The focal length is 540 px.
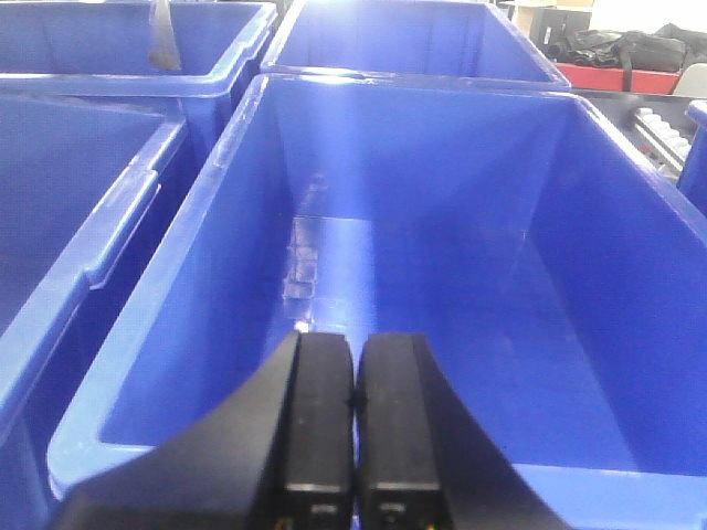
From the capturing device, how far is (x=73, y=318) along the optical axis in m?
0.289

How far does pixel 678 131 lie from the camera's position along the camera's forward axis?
88.0 centimetres

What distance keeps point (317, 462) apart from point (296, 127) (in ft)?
1.741

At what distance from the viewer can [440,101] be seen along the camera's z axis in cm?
56.8

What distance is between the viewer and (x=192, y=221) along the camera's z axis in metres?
0.339

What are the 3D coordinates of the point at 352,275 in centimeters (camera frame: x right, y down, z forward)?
(1.3, 3.6, 55.8)

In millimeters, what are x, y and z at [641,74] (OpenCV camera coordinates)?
(940, -521, 1728)

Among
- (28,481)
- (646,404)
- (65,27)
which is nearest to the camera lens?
(28,481)

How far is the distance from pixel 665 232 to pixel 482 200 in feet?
0.806

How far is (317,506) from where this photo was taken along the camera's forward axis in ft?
0.253

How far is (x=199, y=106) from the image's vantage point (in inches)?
19.20

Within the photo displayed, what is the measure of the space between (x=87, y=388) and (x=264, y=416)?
181mm

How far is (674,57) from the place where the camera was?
5.573ft

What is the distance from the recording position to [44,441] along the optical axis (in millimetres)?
267

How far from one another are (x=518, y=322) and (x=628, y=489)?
1.013ft

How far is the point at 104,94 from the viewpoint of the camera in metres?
0.482

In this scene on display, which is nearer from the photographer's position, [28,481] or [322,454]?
[322,454]

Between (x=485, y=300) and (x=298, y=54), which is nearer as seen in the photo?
(x=485, y=300)

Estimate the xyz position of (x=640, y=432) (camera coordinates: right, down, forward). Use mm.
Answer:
(213, 137, 393)

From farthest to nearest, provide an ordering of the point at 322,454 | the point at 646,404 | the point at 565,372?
the point at 565,372
the point at 646,404
the point at 322,454

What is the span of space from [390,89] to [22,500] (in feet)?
1.510

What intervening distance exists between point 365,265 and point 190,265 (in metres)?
0.275

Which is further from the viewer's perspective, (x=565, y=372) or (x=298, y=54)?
(x=298, y=54)
